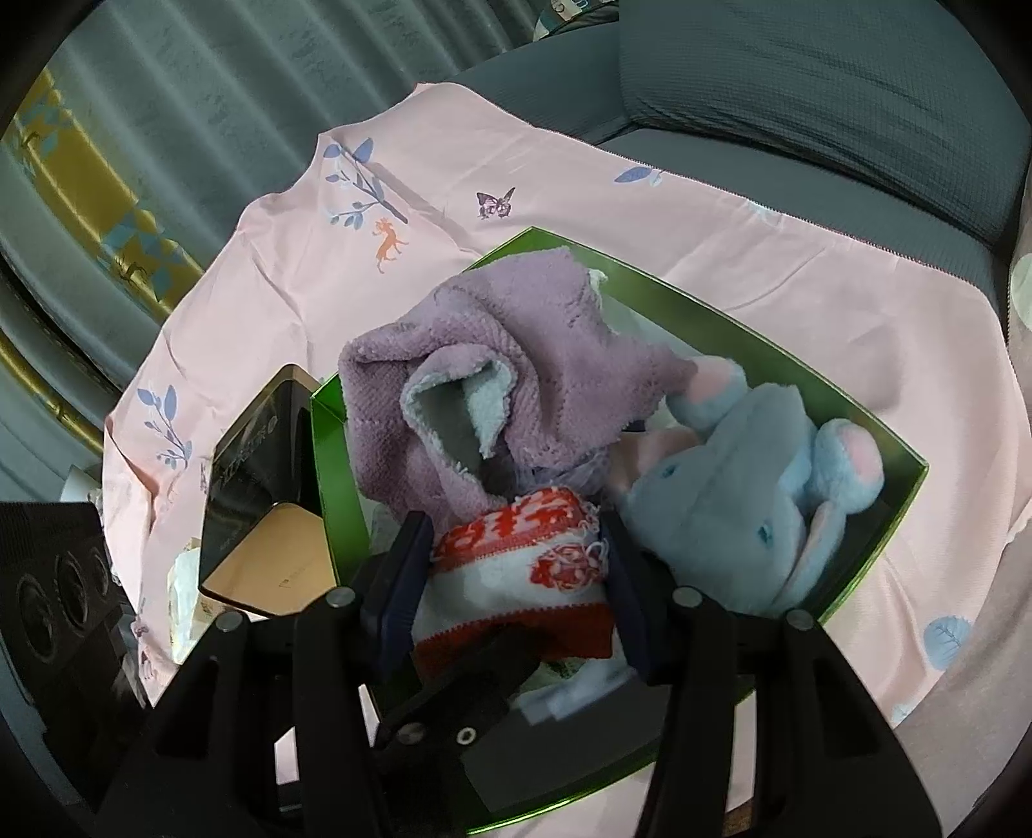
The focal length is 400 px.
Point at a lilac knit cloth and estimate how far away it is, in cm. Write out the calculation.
Position in the image: (521, 321)
Endpoints: (351, 465), (602, 319)
Size in pixels = √((602 - 351)² + (465 - 319)²) = 290 px
True size ≈ 10.9 cm
Depth = focal length × true size / size in pixels = 400 × 10.9 / 290 = 15.0 cm
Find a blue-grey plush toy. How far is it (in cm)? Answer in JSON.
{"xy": [743, 513], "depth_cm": 8.4}
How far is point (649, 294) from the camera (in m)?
0.185
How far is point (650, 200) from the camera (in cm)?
34.7
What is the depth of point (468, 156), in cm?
45.6
